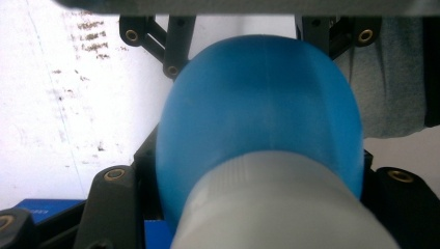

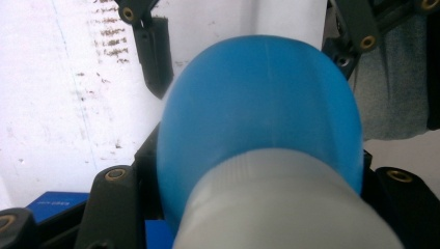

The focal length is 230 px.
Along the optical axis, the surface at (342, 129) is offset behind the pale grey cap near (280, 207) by 1.1in.
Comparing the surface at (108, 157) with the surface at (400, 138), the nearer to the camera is the surface at (108, 157).
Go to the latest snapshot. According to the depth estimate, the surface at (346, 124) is 3.1in from the camera.
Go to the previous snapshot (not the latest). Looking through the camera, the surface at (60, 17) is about 9.3in away.
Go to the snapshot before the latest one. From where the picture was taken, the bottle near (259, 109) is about 2.9in away.
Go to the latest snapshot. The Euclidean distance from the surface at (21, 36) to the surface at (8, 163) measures 7.5in.
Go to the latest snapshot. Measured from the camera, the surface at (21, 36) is 10.5in away.
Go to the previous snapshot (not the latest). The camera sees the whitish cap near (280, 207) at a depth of 2.0in.
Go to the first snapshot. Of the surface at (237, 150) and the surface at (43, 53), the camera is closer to the surface at (237, 150).
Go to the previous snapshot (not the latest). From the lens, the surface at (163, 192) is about 3.4in away.
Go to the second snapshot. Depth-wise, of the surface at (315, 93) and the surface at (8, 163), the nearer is the surface at (315, 93).
